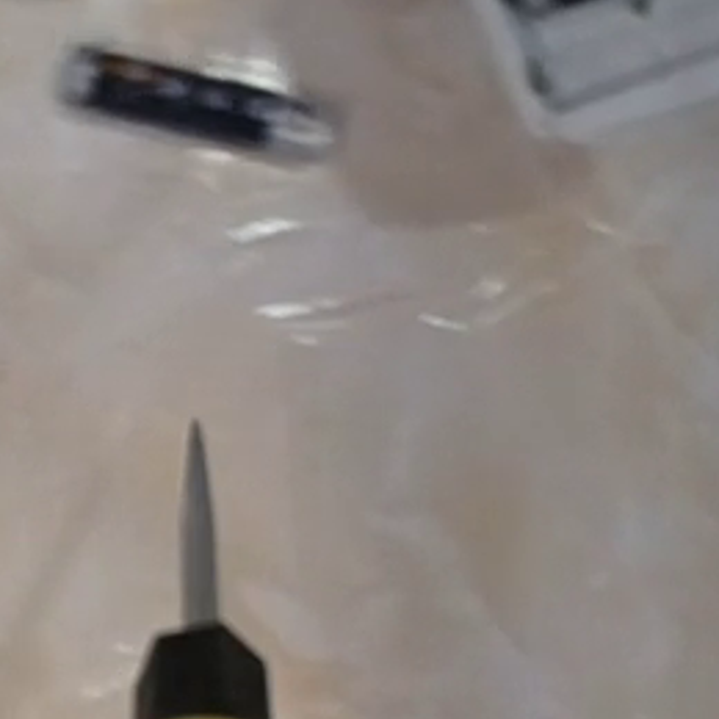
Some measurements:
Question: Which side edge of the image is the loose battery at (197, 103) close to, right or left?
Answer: left

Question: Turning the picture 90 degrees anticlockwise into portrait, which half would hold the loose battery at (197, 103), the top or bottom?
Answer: bottom

